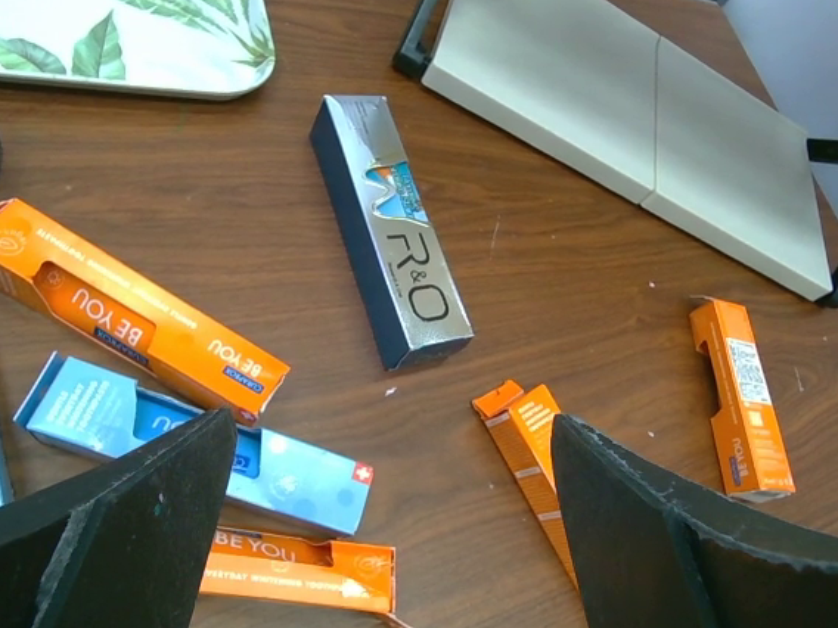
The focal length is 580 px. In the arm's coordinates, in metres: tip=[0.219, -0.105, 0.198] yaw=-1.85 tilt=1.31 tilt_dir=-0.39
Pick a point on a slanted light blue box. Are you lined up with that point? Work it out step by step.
Slanted light blue box: pixel (83, 407)
Going straight down, the gripper lands at: (278, 510)
Offset right in the image ≈ -0.094 m
Offset up in the image ≈ 0.040 m
Image right, in the arm's axes = (cos(yaw), sin(yaw)) = (cos(-1.85), sin(-1.85)) = (-0.276, -0.961)
Image up, in the arm's axes = (-sin(yaw), cos(yaw)) = (0.961, -0.276)
Move = offset right × image right + offset up × image up = -0.094 × (-0.276, -0.961) + 0.040 × (0.961, -0.276) = (0.064, 0.079) m
New position = tip + move = (0.219, -0.105) + (0.064, 0.079) = (0.283, -0.026) m
Length of the move = √(0.064² + 0.079²) = 0.102 m
Lined up (within 0.02 m)? 0.102 ≥ 0.02, so no
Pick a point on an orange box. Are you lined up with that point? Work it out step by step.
Orange box: pixel (753, 454)
Going straight down, the gripper lands at: (278, 510)
Offset right in the image ≈ 0.348 m
Offset up in the image ≈ 0.058 m
Image right, in the arm's axes = (cos(yaw), sin(yaw)) = (cos(-1.85), sin(-1.85)) = (-0.276, -0.961)
Image up, in the arm's axes = (-sin(yaw), cos(yaw)) = (0.961, -0.276)
Move = offset right × image right + offset up × image up = 0.348 × (-0.276, -0.961) + 0.058 × (0.961, -0.276) = (-0.040, -0.350) m
New position = tip + move = (0.219, -0.105) + (-0.040, -0.350) = (0.179, -0.455) m
Length of the move = √((-0.040)² + (-0.350)²) = 0.352 m
Lined up (within 0.02 m)? 0.352 ≥ 0.02, so no
